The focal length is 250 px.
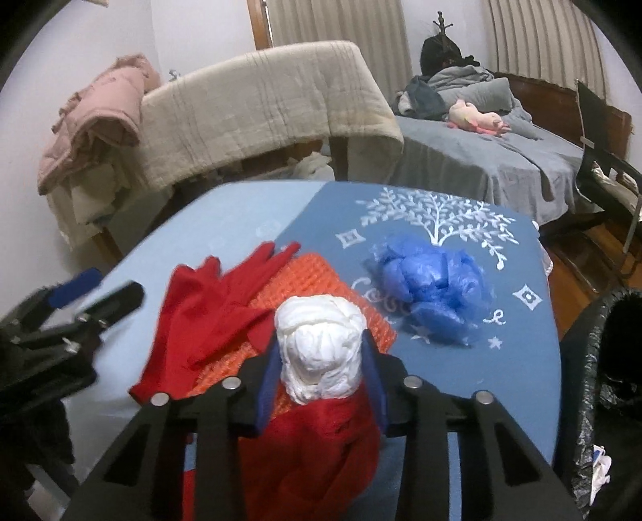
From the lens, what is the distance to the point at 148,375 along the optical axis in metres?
0.148

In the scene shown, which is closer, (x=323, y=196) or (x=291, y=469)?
(x=291, y=469)

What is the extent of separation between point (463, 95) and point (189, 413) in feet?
5.751

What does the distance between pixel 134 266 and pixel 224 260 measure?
7.12 inches

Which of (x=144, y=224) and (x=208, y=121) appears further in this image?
(x=144, y=224)

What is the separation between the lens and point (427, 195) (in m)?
0.301

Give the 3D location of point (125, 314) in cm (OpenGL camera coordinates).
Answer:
(-11.6, -2.5, -11.1)

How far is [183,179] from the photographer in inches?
21.27

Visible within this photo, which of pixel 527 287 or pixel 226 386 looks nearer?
pixel 226 386

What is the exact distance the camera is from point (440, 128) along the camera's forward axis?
34.46 inches

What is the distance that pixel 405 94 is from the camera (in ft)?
4.108

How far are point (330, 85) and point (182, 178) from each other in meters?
0.443

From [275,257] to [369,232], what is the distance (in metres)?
0.106

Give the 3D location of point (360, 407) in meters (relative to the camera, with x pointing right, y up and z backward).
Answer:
(0.019, -0.066, -0.107)

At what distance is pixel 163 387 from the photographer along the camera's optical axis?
5.54 inches

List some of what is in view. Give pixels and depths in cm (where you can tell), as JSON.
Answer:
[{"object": "crinkly blue plastic ball", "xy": [429, 289], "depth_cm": 15.3}, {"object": "crumpled white wad", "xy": [321, 349], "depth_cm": 10.4}, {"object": "black-lined bin", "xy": [594, 361]}]

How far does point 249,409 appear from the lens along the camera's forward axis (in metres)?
0.067

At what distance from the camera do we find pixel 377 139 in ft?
1.715
